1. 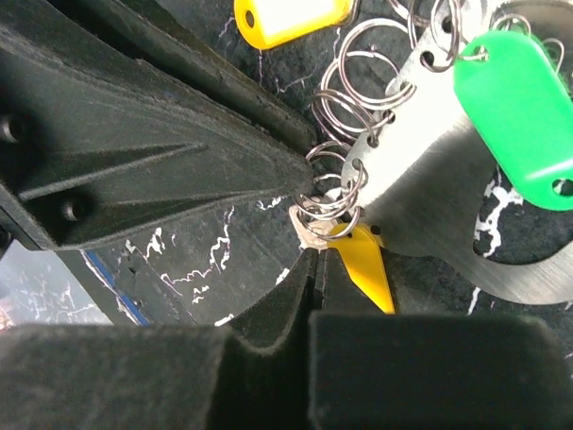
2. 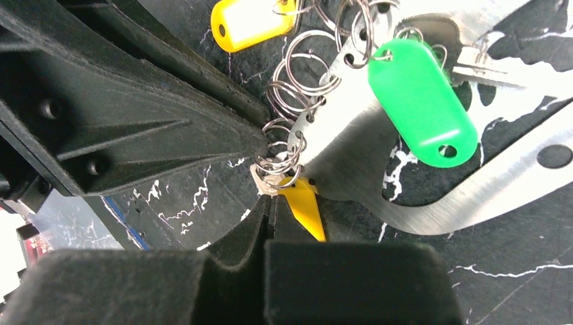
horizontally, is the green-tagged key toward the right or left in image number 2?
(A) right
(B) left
A
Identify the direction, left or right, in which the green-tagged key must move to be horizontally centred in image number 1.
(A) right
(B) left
B
